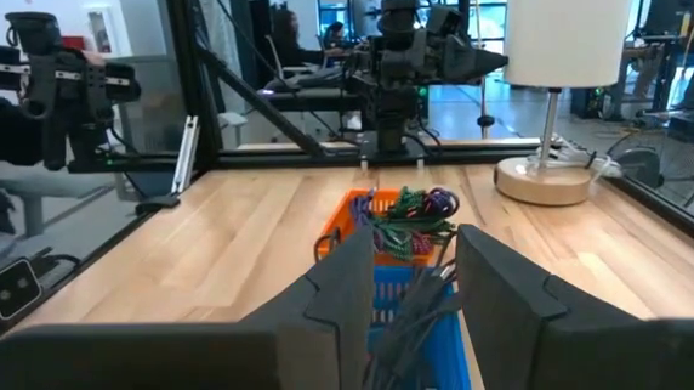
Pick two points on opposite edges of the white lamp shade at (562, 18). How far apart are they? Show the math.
True size ≈ 14.9 cm
Opposite edges: (507, 18), (627, 20)
Size in pixels = √((627 - 507)² + (20 - 18)²) = 120 px
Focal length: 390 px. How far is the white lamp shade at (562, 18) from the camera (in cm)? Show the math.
Distance from the camera = focal length × true size / size in pixels = 390 × 14.9 / 120 = 48.4 cm
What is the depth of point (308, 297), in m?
0.065
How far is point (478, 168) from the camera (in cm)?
73.6
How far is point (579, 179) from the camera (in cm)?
57.7
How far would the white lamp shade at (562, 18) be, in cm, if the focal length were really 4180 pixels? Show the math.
Distance from the camera = focal length × true size / size in pixels = 4180 × 14.9 / 120 = 519.0 cm
